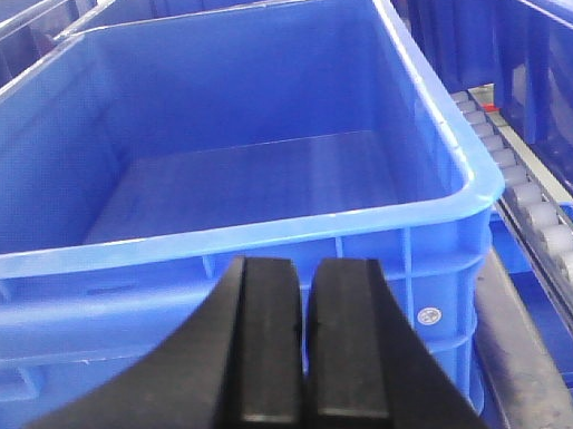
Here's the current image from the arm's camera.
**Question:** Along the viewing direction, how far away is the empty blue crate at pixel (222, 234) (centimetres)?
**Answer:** 20.6 cm.

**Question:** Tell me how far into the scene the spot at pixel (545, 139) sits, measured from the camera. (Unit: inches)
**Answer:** 20.6 in.

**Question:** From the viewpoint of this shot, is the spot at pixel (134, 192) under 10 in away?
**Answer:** Nope.

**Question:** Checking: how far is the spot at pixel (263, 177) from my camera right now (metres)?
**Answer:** 0.568 m.

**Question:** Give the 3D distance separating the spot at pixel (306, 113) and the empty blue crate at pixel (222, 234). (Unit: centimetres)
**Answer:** 42.5 cm.

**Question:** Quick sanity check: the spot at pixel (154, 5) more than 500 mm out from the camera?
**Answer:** Yep.

